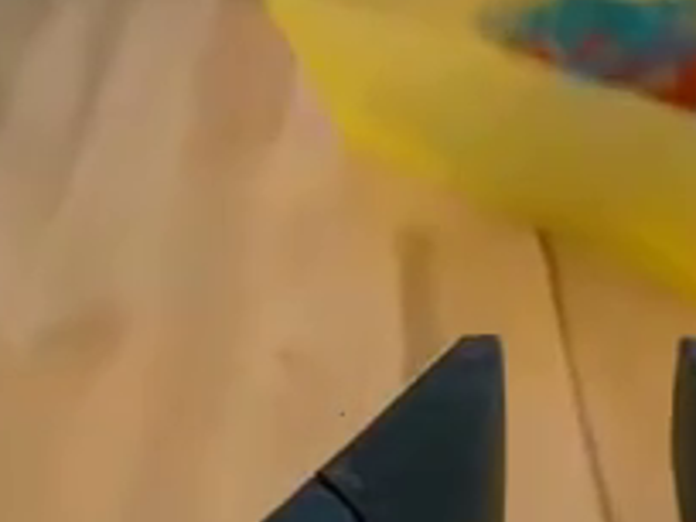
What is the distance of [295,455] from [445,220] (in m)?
0.10

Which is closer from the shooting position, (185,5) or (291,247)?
(291,247)

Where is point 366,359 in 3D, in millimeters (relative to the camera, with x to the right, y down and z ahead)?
(6, 27, 313)

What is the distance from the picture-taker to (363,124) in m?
0.39

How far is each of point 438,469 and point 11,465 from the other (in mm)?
268

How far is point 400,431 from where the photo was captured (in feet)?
0.28

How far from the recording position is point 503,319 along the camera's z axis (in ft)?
1.01

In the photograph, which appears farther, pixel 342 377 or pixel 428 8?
pixel 428 8

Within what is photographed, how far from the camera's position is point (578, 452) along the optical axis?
26.3cm

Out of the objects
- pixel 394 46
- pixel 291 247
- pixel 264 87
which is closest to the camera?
pixel 394 46

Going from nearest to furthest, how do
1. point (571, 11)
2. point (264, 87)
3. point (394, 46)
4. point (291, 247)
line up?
point (394, 46) → point (291, 247) → point (571, 11) → point (264, 87)

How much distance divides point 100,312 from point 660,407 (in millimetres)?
187

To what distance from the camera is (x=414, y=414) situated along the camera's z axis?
0.09 m

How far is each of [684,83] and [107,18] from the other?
336 millimetres

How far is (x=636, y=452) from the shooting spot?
0.842 feet

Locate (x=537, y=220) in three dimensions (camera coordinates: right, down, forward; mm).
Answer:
(58, -13, 334)

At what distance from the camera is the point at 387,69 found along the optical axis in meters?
0.35

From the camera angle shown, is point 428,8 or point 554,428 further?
point 428,8

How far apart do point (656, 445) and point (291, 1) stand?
197mm

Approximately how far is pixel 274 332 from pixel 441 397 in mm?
247

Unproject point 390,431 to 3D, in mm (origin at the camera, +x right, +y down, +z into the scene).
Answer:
(3, 13, 84)

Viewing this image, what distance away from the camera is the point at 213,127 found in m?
0.45

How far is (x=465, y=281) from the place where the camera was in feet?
1.07
